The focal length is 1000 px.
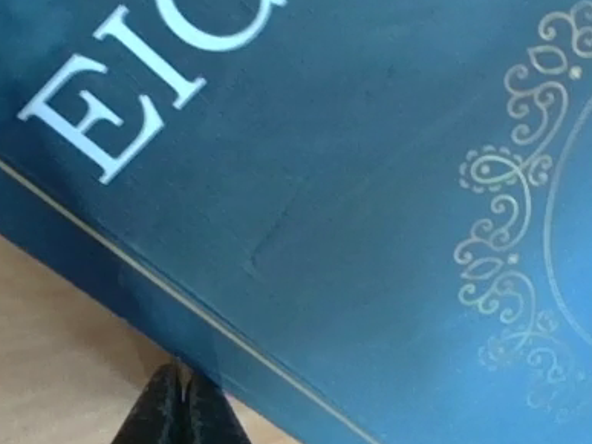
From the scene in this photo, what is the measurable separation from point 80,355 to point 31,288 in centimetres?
1.4

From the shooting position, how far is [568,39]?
120 millimetres

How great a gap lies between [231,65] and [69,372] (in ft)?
0.19

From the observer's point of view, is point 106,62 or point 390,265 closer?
point 106,62

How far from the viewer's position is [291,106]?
0.374 feet

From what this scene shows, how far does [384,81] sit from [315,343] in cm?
3.7

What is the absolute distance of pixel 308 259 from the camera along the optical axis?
12.5cm

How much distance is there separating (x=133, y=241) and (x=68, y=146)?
0.049ft

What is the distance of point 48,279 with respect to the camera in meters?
0.14

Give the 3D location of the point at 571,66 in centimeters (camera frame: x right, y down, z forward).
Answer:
(3.2, -1.8, 12.2)

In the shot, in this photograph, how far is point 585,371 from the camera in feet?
0.49

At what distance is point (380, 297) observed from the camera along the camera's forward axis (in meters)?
0.13

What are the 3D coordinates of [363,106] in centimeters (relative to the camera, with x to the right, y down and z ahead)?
(0.7, -1.3, 11.7)

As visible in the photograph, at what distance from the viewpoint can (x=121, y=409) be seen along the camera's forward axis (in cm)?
15.0

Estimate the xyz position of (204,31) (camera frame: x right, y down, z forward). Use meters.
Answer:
(-0.010, -0.020, 0.107)

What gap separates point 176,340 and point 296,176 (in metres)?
0.03

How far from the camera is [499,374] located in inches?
5.67

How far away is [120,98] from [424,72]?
0.04 m

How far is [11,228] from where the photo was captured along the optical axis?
4.39 inches
